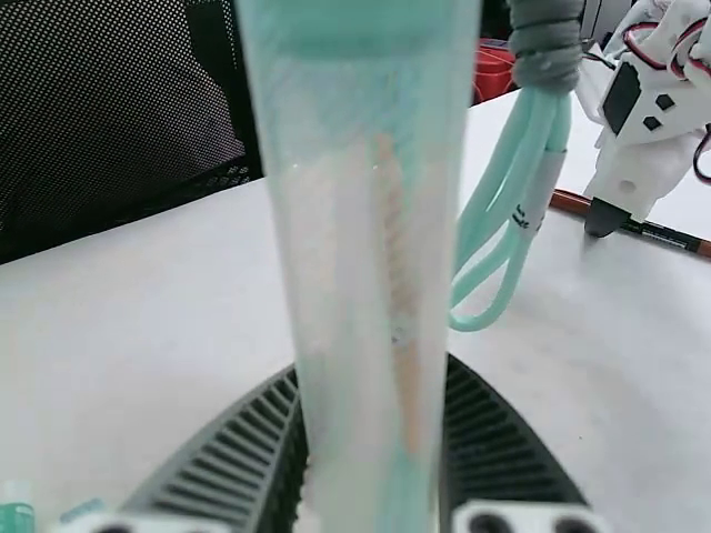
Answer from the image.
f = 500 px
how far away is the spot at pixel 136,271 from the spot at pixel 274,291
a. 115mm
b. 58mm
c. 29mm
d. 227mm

a

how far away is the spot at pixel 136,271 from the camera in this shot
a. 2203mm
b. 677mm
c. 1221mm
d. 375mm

d

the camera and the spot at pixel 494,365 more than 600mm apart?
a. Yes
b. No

b

